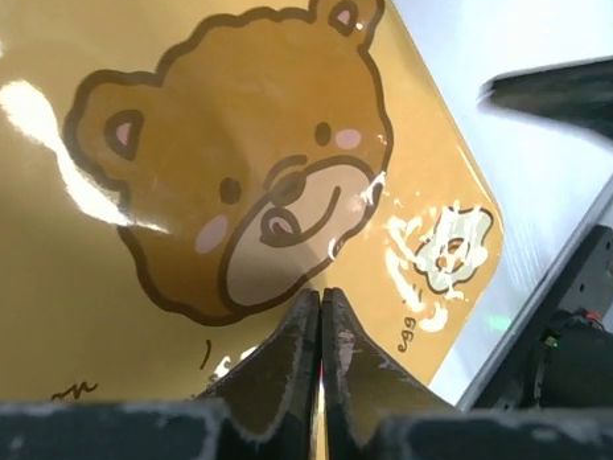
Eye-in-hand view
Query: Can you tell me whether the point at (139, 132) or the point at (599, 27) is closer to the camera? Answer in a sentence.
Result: Comparing the point at (139, 132) and the point at (599, 27), the smaller distance from the camera belongs to the point at (139, 132).
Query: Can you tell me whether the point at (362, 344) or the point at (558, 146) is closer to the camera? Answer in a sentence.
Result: Comparing the point at (362, 344) and the point at (558, 146), the smaller distance from the camera belongs to the point at (362, 344).
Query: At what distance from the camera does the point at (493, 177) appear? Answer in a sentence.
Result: Along the camera's viewing axis, the point at (493, 177) is 29.8 cm out.
